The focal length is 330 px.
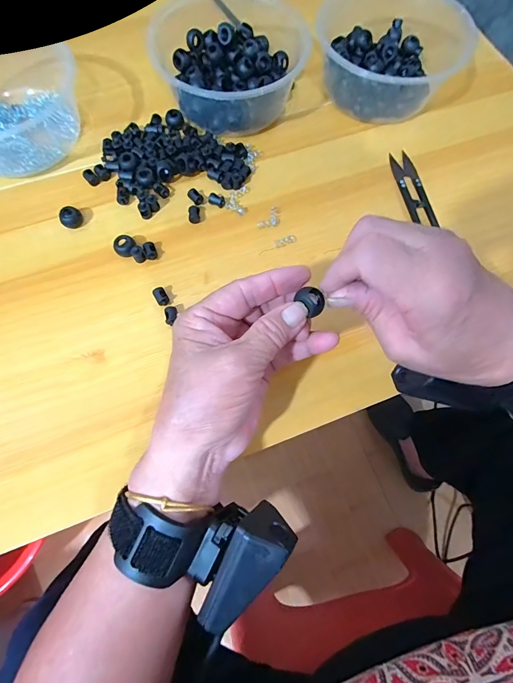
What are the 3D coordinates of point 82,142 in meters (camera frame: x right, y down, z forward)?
(-0.165, -0.188, 0.320)

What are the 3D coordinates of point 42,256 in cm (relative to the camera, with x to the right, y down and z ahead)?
(-17.8, -7.0, 27.7)

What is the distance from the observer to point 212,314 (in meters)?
0.187

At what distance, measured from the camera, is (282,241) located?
29.0 centimetres

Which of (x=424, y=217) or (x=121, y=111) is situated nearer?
(x=424, y=217)

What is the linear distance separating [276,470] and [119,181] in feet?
1.905

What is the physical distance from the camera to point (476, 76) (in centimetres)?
36.3

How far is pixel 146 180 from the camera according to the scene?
0.297m

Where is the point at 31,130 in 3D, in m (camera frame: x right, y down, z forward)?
(-0.208, -0.194, 0.311)

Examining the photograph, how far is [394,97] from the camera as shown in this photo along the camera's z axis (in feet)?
1.067

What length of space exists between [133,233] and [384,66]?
0.293m

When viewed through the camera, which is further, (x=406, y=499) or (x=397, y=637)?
(x=406, y=499)

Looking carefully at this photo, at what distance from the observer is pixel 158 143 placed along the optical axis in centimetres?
31.0

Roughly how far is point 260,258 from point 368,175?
0.451ft

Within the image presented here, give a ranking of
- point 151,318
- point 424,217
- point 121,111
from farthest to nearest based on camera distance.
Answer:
point 121,111
point 424,217
point 151,318

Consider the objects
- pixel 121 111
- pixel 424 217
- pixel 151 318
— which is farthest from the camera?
pixel 121 111

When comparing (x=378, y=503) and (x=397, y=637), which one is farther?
(x=378, y=503)

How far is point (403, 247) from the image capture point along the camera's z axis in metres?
0.154

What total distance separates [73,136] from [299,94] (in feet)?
0.747

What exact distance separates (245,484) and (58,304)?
51.7 cm

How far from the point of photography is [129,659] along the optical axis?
0.161m

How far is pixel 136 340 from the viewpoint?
256mm

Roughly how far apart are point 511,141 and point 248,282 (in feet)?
1.075
